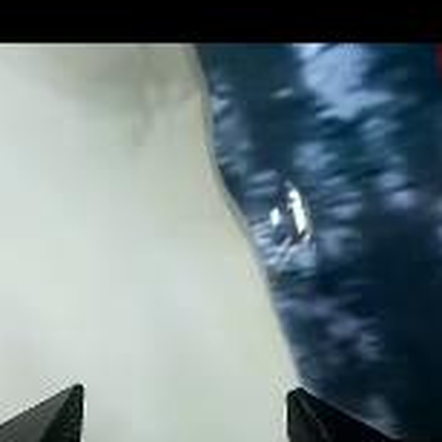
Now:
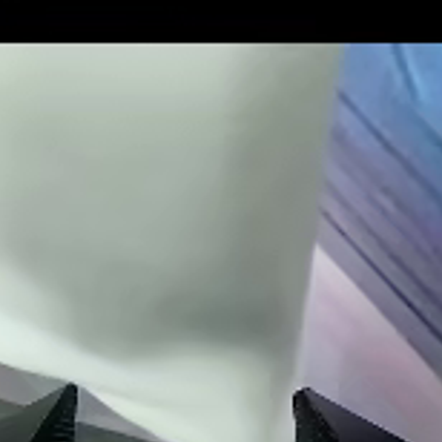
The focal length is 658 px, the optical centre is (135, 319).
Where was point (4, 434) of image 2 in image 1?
on the gripper
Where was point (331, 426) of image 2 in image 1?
on the gripper
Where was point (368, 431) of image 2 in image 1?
on the gripper
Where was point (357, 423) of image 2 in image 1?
on the gripper
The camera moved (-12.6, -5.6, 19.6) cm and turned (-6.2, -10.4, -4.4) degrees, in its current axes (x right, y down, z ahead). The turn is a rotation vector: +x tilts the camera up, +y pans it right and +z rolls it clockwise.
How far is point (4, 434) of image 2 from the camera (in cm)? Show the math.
Match in image 1: it moves with the camera, so can't triangulate
Estimated depth ≈ 13.7 cm
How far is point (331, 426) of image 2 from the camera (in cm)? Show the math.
Match in image 1: it moves with the camera, so can't triangulate
Estimated depth ≈ 14.8 cm
